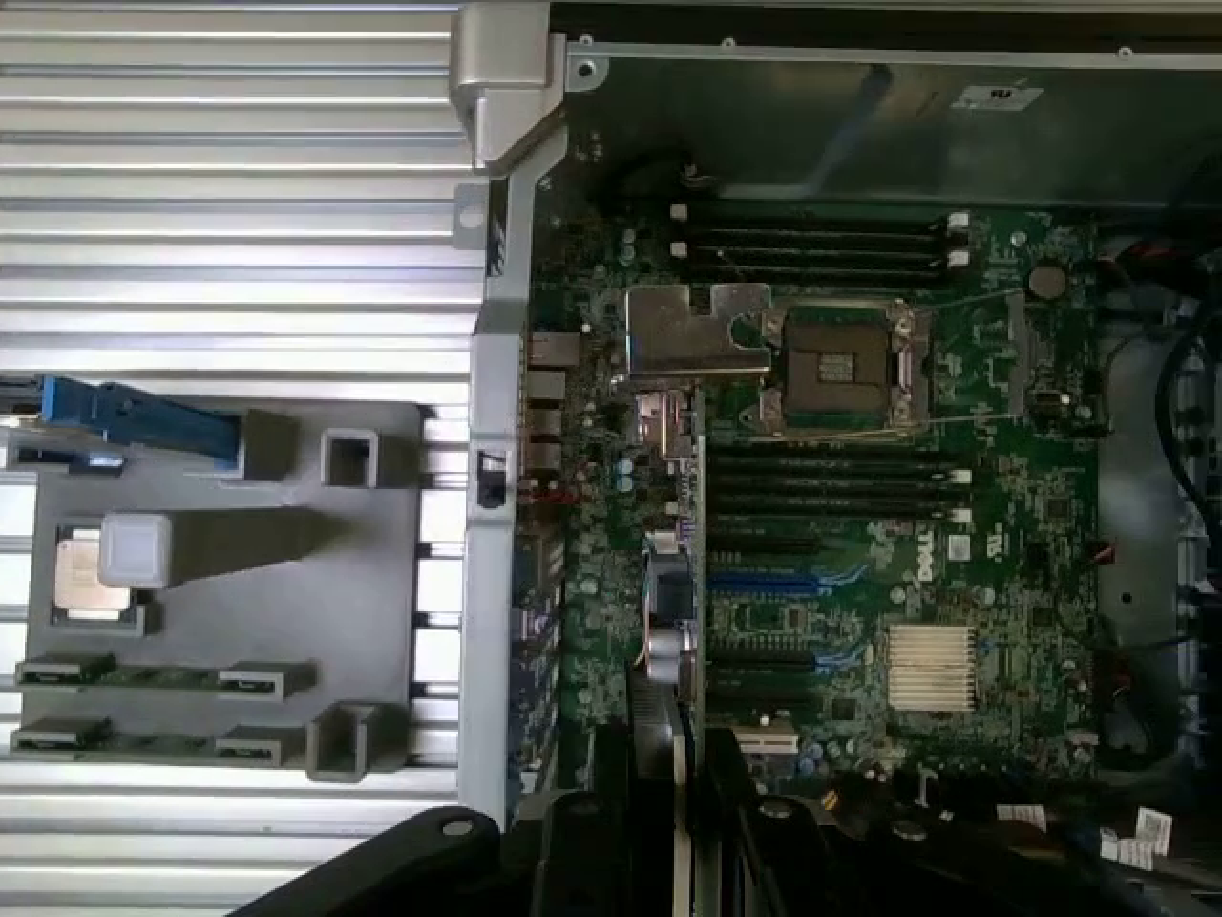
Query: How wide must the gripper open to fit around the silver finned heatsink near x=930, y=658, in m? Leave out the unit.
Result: 0.047
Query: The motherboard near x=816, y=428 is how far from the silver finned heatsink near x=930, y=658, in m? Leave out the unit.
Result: 0.137
